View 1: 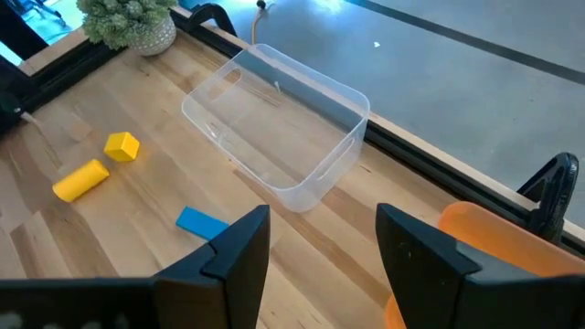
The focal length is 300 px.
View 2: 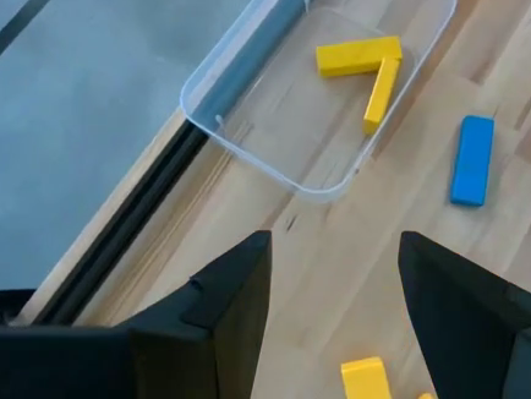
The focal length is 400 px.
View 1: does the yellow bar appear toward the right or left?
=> left
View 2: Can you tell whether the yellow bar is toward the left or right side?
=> right
